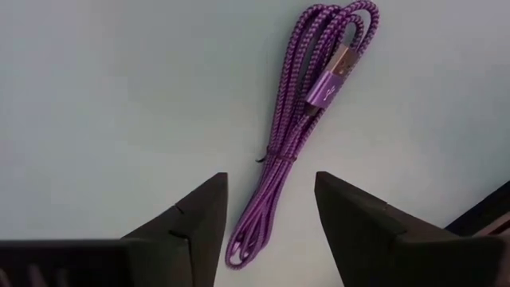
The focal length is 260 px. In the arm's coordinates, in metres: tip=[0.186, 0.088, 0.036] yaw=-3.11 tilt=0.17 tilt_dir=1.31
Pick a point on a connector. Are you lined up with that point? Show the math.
Connector: at (327, 84)
Going straight down, the gripper lands at: (275, 142)
Gap right in the image ≈ 0.022 m
Gap up in the image ≈ 0.034 m
Image right, in the arm's axes = (cos(yaw), sin(yaw)) = (cos(-3.11), sin(-3.11)) = (-1.000, -0.032)
Image up, in the arm's axes = (-sin(yaw), cos(yaw)) = (0.032, -1.000)
Move = gap right × image right + gap up × image up = 0.022 × (-1.000, -0.032) + 0.034 × (0.032, -1.000) = (-0.021, -0.035) m
Target = tip + move = (0.186, 0.088) + (-0.021, -0.035) = (0.165, 0.053) m
Length of the move = √((-0.021)² + (-0.035)²) = 0.041 m
Lined up (within 0.02 m)? 0.041 ≥ 0.02, so no
